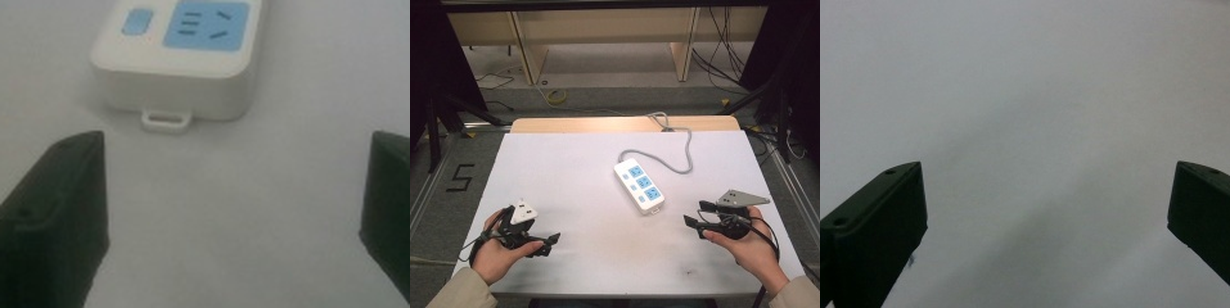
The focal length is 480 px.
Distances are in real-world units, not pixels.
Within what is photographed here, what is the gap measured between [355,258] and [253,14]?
0.113m

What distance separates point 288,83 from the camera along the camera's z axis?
23.0 cm

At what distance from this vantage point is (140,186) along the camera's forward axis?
201 mm

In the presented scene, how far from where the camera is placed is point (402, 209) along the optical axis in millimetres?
86

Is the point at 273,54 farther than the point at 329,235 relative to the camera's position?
Yes

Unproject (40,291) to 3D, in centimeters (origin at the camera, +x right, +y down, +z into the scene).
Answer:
(-2.3, 2.0, 6.9)

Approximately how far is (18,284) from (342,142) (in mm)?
164

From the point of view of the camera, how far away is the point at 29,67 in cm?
25.0

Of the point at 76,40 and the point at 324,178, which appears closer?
the point at 324,178

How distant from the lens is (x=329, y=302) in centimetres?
16.8

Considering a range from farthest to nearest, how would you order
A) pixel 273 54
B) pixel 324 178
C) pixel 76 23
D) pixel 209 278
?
pixel 76 23 > pixel 273 54 > pixel 324 178 > pixel 209 278

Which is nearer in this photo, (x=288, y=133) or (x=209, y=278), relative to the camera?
(x=209, y=278)

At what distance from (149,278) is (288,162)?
74 millimetres

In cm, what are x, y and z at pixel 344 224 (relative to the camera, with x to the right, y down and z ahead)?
(5.3, 2.7, 18.5)

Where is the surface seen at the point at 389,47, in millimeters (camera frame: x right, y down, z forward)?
(91, -53, 239)

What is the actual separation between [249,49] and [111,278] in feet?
0.351

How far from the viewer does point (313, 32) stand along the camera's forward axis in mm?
250

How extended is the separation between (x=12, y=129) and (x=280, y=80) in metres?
0.130

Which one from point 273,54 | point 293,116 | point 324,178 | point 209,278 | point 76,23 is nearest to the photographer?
point 209,278

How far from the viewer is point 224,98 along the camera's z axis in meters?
0.204

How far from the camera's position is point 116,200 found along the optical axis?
0.650 feet

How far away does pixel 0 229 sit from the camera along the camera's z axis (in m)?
0.068
